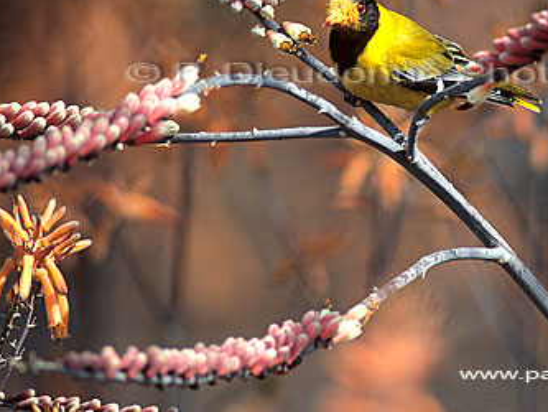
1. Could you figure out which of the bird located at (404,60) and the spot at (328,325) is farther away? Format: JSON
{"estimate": "bird located at (404,60)"}
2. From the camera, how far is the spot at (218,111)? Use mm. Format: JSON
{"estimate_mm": 1165}
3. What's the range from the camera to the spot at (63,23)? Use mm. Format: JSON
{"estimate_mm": 1304}
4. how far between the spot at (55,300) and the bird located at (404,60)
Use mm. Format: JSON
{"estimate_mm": 389}
